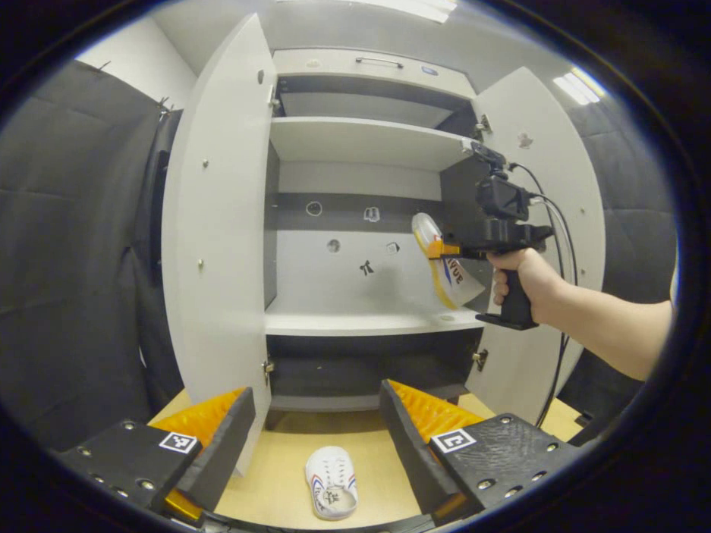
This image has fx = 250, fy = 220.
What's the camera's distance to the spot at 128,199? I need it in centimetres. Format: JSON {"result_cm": 60}
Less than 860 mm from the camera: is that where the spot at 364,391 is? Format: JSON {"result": true}
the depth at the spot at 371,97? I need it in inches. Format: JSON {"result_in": 19}
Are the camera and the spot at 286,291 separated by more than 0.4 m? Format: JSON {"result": true}
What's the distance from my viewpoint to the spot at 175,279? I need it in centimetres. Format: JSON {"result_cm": 14}
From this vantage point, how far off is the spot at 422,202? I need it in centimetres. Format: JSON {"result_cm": 71}
